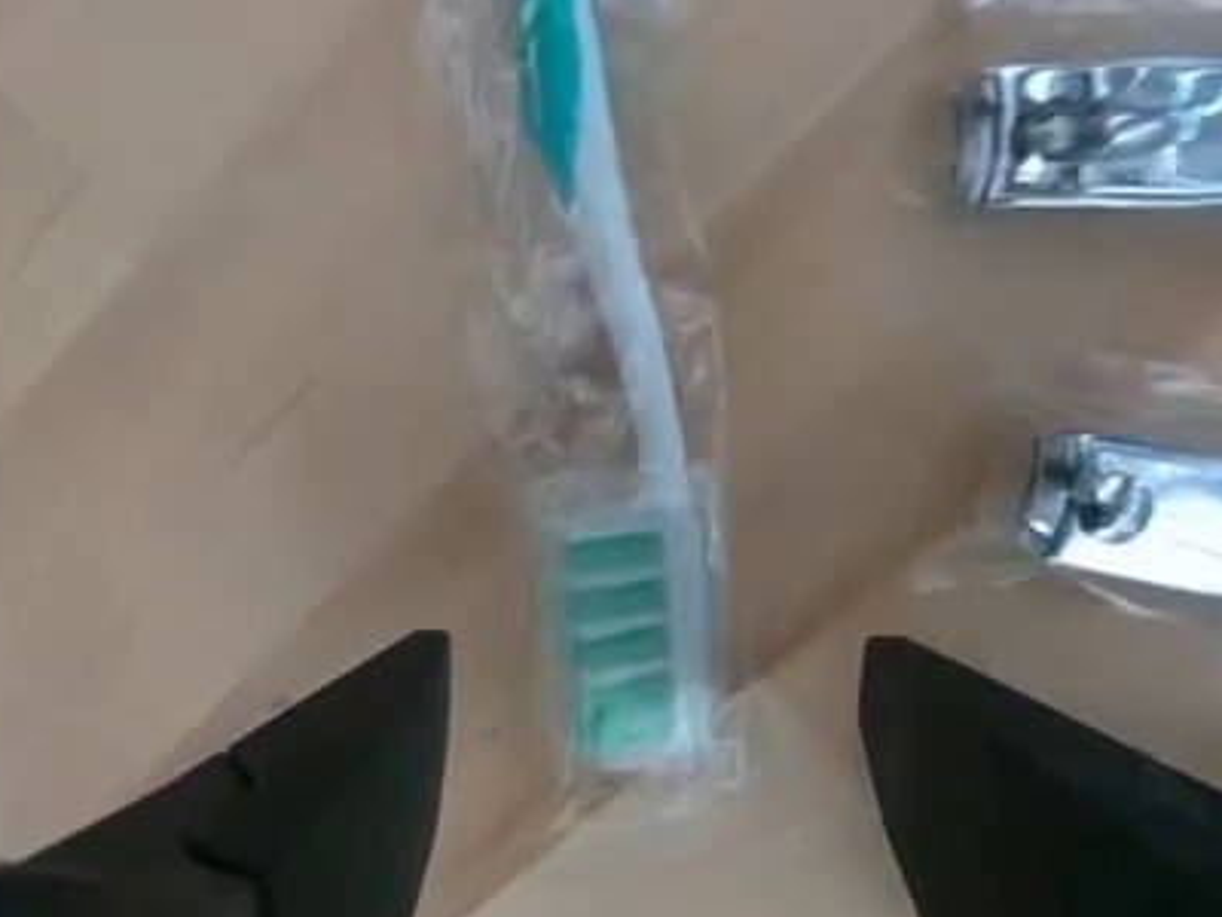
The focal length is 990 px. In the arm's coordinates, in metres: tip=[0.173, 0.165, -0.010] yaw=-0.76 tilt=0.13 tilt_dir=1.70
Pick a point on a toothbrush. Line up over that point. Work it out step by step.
Toothbrush: pixel (633, 576)
Where the gripper would land: (683, 646)
Offset right in the image ≈ -0.005 m
Offset up in the image ≈ 0.009 m
Image right, in the arm's axes = (cos(yaw), sin(yaw)) = (cos(-0.76), sin(-0.76)) = (0.725, -0.689)
Image up, in the arm's axes = (-sin(yaw), cos(yaw)) = (0.689, 0.725)
Move = offset right × image right + offset up × image up = -0.005 × (0.725, -0.689) + 0.009 × (0.689, 0.725) = (0.003, 0.010) m
Goal = tip + move = (0.173, 0.165) + (0.003, 0.010) = (0.176, 0.175) m
Distance to move = √(0.003² + 0.010²) = 0.010 m
Lined up before the move (within 0.02 m)? 0.010 < 0.02, so yes
